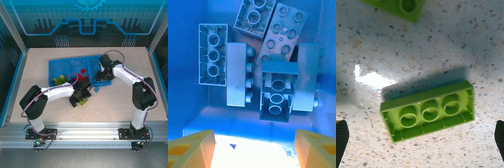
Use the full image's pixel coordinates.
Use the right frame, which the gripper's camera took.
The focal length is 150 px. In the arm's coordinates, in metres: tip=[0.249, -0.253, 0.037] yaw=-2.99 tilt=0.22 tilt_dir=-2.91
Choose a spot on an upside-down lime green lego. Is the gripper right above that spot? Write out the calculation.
Upside-down lime green lego: pixel (427, 110)
Spot straight below the gripper: (416, 111)
Gap right in the picture ≈ 0.009 m
Gap up in the picture ≈ -0.003 m
Picture right, in the arm's axes = (cos(yaw), sin(yaw)) = (cos(-2.99), sin(-2.99)) = (-0.989, -0.151)
Picture up, in the arm's axes = (-sin(yaw), cos(yaw)) = (0.151, -0.989)
Move = gap right × picture right + gap up × picture up = 0.009 × (-0.989, -0.151) + (-0.003) × (0.151, -0.989) = (-0.009, 0.002) m
Target = tip + move = (0.249, -0.253) + (-0.009, 0.002) = (0.240, -0.251) m
Distance to move = √((-0.009)² + 0.002²) = 0.009 m
Lined up (within 0.02 m)? 0.009 < 0.02, so yes
